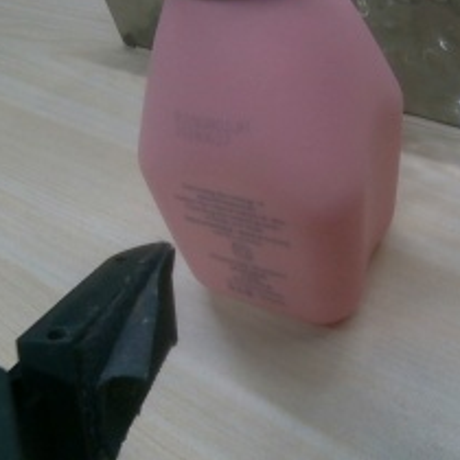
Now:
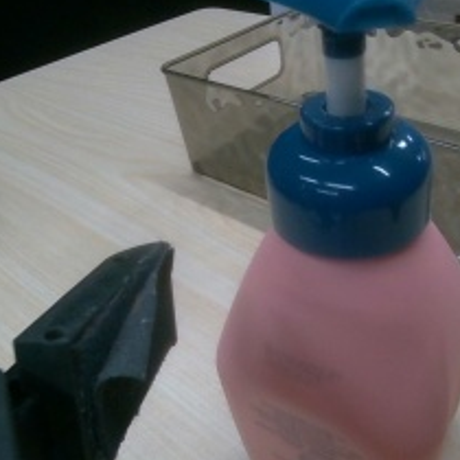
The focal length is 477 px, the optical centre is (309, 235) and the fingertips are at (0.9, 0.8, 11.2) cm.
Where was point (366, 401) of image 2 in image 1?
[278, 156]
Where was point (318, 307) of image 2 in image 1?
[217, 57]
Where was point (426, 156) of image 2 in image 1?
out of view
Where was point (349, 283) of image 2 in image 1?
[245, 21]
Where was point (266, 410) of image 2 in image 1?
[190, 196]
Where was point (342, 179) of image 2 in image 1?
out of view
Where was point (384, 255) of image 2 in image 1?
out of view
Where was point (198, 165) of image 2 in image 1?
[129, 38]
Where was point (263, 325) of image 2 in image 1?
[171, 94]
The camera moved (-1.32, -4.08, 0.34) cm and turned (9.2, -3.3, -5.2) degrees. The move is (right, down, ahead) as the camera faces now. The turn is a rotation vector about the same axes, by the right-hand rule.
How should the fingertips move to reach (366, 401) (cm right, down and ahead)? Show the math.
Match in image 1: (278, 156)
Lens distortion: small
With the camera's turn undone = (278, 156) rotated by (-9.2, 3.3, 5.2) degrees = (309, 232)
Parallax in y = 232 - 401 = -169 px
Pixels from centre = 232 - 235 = -3 px
Depth = (focal length * move down - pixels from centre * move ahead) / parallax = (477 * (-4.08) - (-3) * 0.34) / (-169) = (-1946.16 - (-1.02)) / (-169) = -1945.14 / (-169) = 11.5 cm
Right of the camera = (x - centre x) * depth / focal length = (366 - 309) * 11.5 / 477 = 1.4 cm
Down from the camera = (y - centre y) * depth / focal length = (401 - 235) * 11.5 / 477 = 4.0 cm
Offset = (right, down, depth) - fingertips = (1.4, 4.0, 11.5) - (0.9, 0.8, 11.2) = (0.5, 3.2, 0.3) cm
Would closing now pinch that exact spot? no
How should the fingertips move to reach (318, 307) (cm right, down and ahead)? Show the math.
Match in image 1: (217, 57)
Lens distortion: small
With the camera's turn undone = (217, 57) rotated by (-9.2, 3.3, 5.2) degrees = (261, 135)
Parallax in y = 135 - 307 = -172 px
Pixels from centre = 135 - 235 = -100 px
Depth = (focal length * move down - pixels from centre * move ahead) / parallax = (477 * (-4.08) - (-100) * 0.34) / (-172) = (-1946.16 - (-34)) / (-172) = -1912.16 / (-172) = 11.1 cm
Right of the camera = (x - centre x) * depth / focal length = (318 - 309) * 11.1 / 477 = 0.2 cm
Down from the camera = (y - centre y) * depth / focal length = (307 - 235) * 11.1 / 477 = 1.7 cm
Offset = (right, down, depth) - fingertips = (0.2, 1.7, 11.1) - (0.9, 0.8, 11.2) = (-0.7, 0.9, -0.1) cm
Would closing now pinch that exact spot? yes
